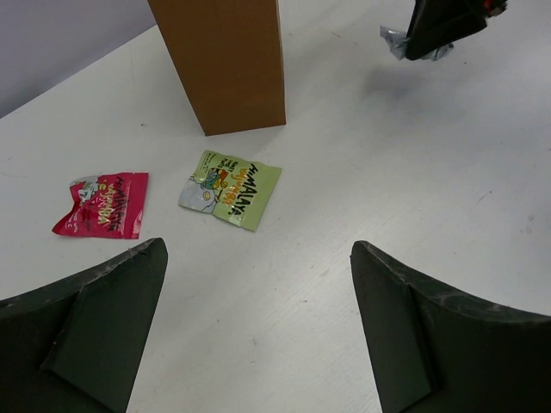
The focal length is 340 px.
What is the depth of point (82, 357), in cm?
8.6
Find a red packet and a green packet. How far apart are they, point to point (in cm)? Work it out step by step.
Red packet: at (103, 205), depth ≈ 41.8 cm
Green packet: at (231, 189), depth ≈ 41.0 cm
Difference across the image ≈ 16.1 cm
Depth difference = 41.8 − 41.0 = 0.8 cm
Distance = √(difference across the image² + depth difference²) = √(16.1² + 0.8²) = 16.1 cm
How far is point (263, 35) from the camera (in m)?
0.325
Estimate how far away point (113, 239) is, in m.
0.409
